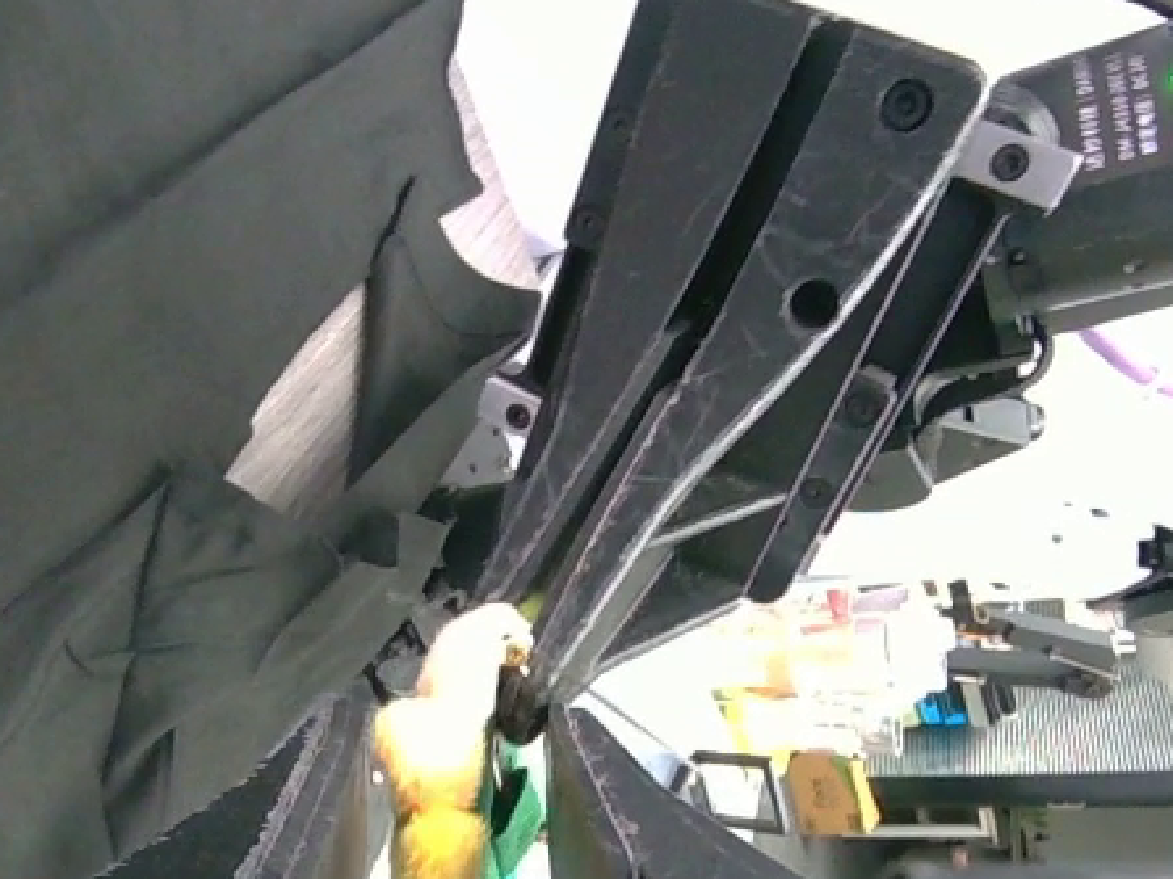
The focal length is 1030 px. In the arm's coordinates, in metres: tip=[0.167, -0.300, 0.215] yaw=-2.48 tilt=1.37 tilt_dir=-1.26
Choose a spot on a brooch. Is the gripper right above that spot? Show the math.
Brooch: pixel (444, 859)
Spot straight below the gripper: (454, 714)
Gap right in the picture ≈ -0.005 m
Gap up in the picture ≈ -0.021 m
Picture right, in the arm's axes = (cos(yaw), sin(yaw)) = (cos(-2.48), sin(-2.48)) = (-0.789, -0.614)
Picture up, in the arm's axes = (-sin(yaw), cos(yaw)) = (0.614, -0.789)
Move = gap right × picture right + gap up × picture up = -0.005 × (-0.789, -0.614) + (-0.021) × (0.614, -0.789) = (-0.009, 0.020) m
New position = tip + move = (0.167, -0.300) + (-0.009, 0.020) = (0.158, -0.280) m
Length of the move = √((-0.009)² + 0.020²) = 0.022 m
Lined up (within 0.02 m)? 0.022 ≥ 0.02, so no
